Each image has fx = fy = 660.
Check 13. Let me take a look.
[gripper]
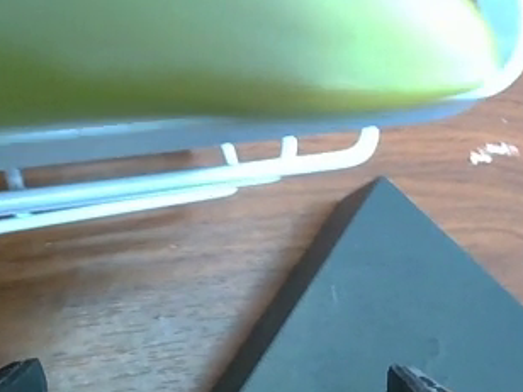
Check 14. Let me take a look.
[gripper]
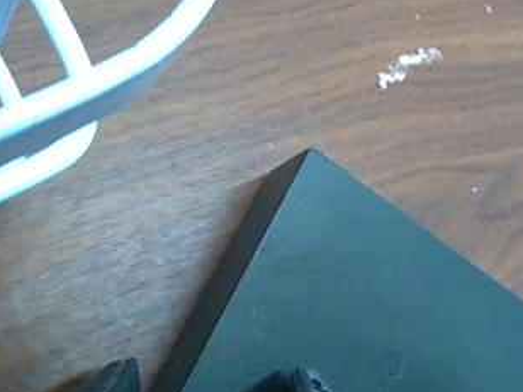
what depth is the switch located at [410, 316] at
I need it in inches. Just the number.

6.4

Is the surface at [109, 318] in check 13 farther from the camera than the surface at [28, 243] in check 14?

Yes.

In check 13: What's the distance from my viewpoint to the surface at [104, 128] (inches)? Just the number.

3.3

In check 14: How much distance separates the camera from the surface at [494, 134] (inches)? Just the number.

8.7

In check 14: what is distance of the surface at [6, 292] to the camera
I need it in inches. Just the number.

6.0

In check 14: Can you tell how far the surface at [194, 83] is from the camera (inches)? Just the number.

7.2

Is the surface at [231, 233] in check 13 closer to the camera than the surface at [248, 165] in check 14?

No.

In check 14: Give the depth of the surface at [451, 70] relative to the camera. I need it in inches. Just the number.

8.6

